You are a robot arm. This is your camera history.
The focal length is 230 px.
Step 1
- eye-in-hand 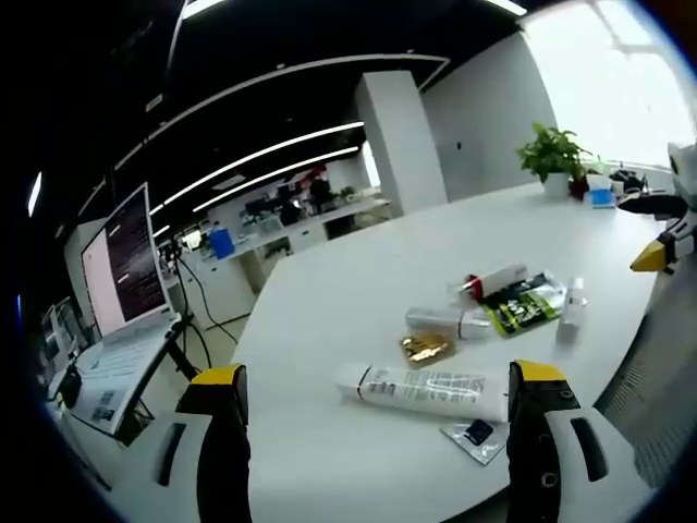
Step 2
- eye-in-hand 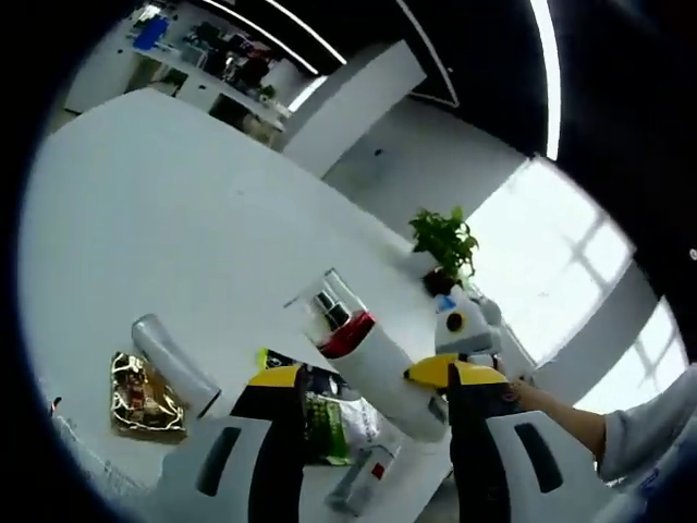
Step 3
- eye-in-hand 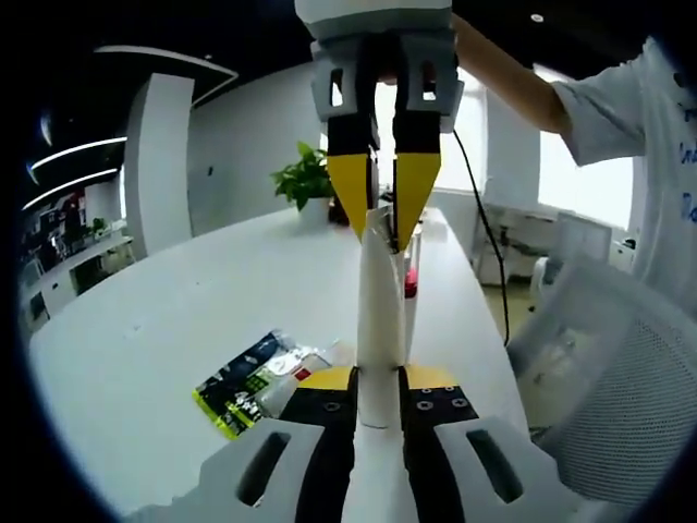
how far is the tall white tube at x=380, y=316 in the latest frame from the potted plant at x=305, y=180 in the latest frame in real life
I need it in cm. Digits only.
91.8

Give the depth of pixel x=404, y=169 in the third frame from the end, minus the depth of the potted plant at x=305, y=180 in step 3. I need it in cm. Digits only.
176.7

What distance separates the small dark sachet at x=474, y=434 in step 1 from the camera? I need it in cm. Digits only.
15.2

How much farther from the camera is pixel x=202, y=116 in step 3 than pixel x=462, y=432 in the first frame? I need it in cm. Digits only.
185.1

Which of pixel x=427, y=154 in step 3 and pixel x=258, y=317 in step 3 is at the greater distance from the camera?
pixel x=258, y=317 in step 3

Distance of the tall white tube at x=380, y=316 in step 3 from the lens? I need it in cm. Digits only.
11.0

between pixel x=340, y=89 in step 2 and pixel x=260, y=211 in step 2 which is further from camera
pixel x=340, y=89 in step 2

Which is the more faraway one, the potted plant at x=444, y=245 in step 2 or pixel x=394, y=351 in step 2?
potted plant at x=444, y=245 in step 2

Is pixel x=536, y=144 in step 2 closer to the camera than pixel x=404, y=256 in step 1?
no

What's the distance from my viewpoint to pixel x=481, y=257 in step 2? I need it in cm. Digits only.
222.9

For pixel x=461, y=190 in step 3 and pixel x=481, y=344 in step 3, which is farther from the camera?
pixel x=461, y=190 in step 3

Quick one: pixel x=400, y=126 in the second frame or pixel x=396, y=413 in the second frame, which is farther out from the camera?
pixel x=400, y=126 in the second frame

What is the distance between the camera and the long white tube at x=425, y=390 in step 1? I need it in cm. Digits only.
19.7

